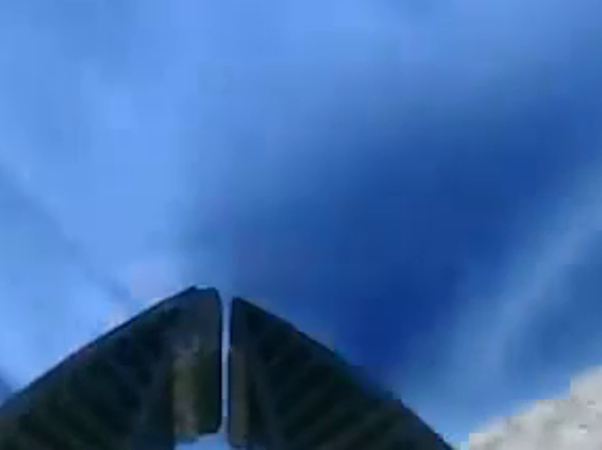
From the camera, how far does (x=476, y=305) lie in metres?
0.155

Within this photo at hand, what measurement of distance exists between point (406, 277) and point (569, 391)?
0.038m

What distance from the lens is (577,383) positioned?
0.544 feet

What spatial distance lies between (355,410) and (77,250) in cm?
6.2

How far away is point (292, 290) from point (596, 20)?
0.198ft

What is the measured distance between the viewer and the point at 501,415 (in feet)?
0.537

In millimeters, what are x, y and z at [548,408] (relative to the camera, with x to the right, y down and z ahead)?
(42, 31, 171)

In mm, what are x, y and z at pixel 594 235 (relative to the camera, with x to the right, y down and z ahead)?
(45, 1, 152)

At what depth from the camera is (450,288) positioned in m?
0.153

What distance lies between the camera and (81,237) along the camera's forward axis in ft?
0.495

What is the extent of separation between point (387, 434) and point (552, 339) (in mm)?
62

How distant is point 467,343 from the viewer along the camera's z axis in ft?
0.517

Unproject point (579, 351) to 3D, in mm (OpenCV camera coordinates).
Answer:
(45, 20, 160)

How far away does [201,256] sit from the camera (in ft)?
0.494

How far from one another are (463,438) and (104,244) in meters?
0.068

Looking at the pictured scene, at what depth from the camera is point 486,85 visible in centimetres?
14.0

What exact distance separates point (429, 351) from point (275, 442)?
0.058 m

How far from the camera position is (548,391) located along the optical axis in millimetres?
163
